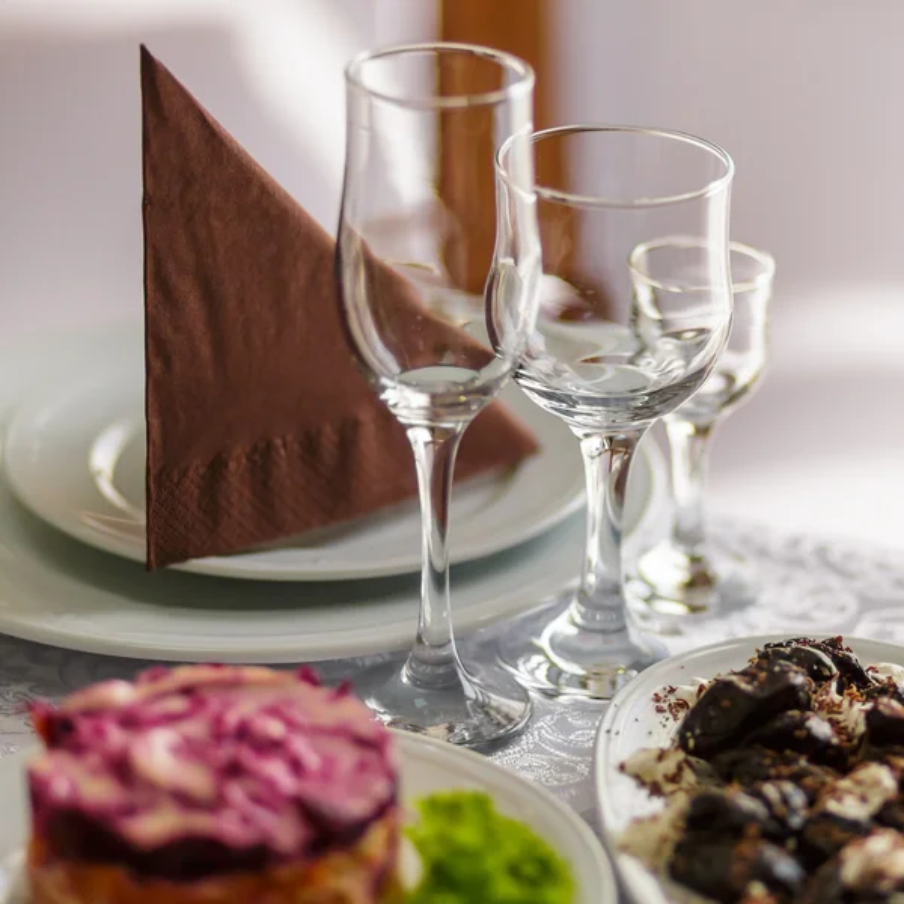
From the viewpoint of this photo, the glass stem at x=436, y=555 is 69.6 centimeters away.
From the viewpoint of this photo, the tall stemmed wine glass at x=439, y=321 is 65.6 centimeters away.
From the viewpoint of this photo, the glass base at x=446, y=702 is 71.1 centimeters away.
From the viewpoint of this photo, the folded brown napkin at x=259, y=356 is 75.3 centimeters away.
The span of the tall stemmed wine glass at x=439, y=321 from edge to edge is 5.7 centimeters.
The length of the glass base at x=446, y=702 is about 5.7 centimeters.
